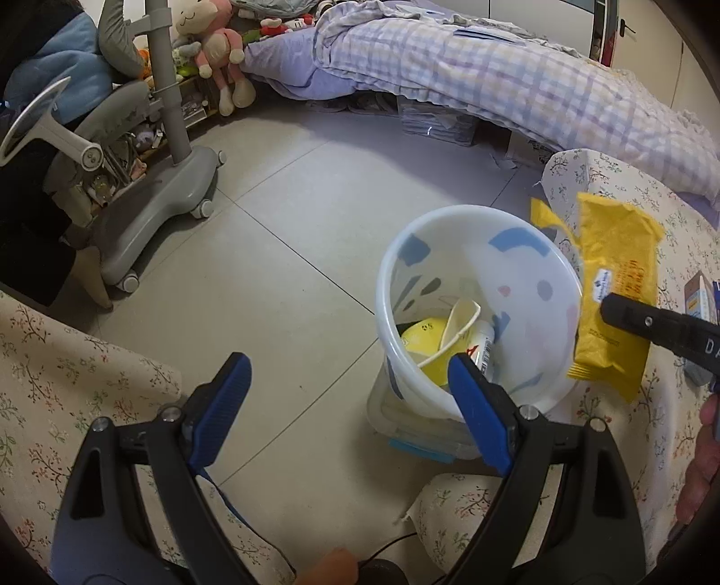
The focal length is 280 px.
Prompt: From the camera, how far is the point at x=325, y=475?
Response: ~14.6 inches

Prompt: Is the point at x=253, y=239 nearer to the point the photo was taken from than the point at x=348, y=386?
Response: no

Prompt: Q: distance between the point at x=325, y=475 and the point at x=149, y=120?
Response: ~63.0 inches

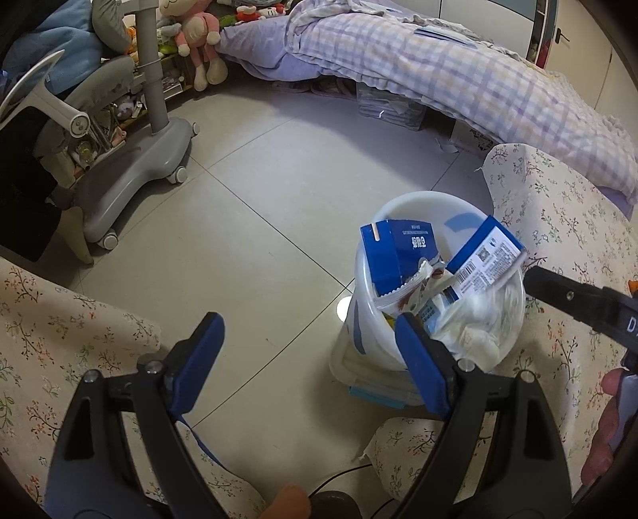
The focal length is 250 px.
Prompt: From the camera, how far is the point at x=200, y=89?
Response: ~41.0 inches

Prompt: Is the point at x=229, y=432 nearer to the point the photo was taken from than the point at x=291, y=268?
Response: yes

Prompt: Q: distance between the point at x=180, y=103 and the point at x=306, y=237?
Response: ~47.9 inches

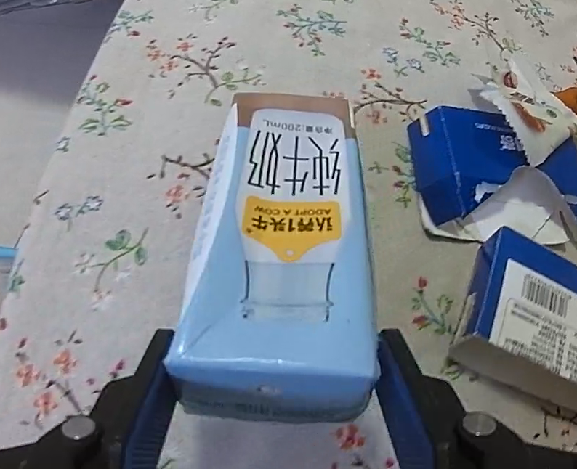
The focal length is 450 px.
Prompt: From the camera, how far is the point at x=174, y=345?
Response: ~3.7 inches

Prompt: Is the point at x=86, y=116 nearer to the point the photo was taken from than the point at x=70, y=432?
Response: no

Prompt: Q: distance between the point at x=533, y=161 and the point at x=70, y=432?
Response: ~8.7 inches

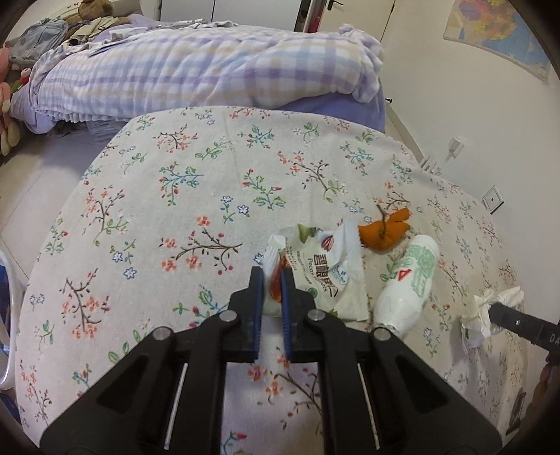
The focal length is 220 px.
Prompt: From the camera, how far is the point at x=392, y=102?
Response: ~61.0 inches

Prompt: Is the point at x=294, y=119 nearer to the point the photo was taken from than the point at x=214, y=279?
Response: no

Prompt: Q: distance between the point at x=193, y=147 and the point at x=337, y=281?
Response: ~7.8 inches

